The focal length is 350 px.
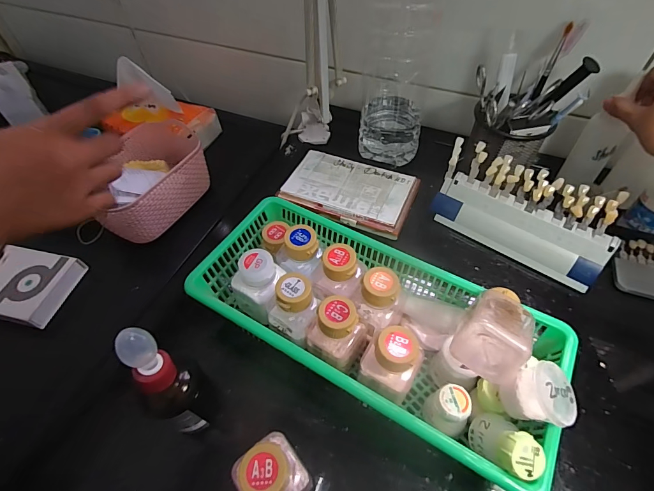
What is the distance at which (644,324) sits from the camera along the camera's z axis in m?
0.327

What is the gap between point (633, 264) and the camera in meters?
0.369

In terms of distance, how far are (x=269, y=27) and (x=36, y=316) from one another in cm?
80.3

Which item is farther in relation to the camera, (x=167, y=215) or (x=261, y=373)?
(x=167, y=215)

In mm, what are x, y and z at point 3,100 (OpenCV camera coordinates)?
(-523, -234, 577)

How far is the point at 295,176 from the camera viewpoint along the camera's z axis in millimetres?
442

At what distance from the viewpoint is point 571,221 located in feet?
1.153

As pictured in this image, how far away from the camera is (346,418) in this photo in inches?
11.51

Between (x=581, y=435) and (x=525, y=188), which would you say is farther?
(x=525, y=188)

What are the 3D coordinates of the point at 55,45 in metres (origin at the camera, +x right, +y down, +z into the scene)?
(-0.740, -0.547, 0.973)

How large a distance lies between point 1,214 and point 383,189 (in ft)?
1.124

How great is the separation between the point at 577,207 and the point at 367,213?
208mm

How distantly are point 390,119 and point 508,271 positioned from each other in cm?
27.3

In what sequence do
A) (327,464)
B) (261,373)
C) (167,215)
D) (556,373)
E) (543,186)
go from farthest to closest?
(167,215)
(543,186)
(261,373)
(327,464)
(556,373)

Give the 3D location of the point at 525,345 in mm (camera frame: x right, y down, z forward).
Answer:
(127, 64, 226)

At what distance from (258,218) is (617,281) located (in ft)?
1.216

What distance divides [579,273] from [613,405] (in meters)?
0.121

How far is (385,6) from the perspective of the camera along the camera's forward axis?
0.377m

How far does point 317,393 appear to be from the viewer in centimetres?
30.8

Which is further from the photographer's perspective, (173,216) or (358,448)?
(173,216)

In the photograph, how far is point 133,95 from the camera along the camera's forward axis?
287 mm

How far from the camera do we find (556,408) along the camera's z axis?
0.221m

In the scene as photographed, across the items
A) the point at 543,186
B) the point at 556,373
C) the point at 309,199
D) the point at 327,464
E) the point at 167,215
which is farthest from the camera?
the point at 167,215
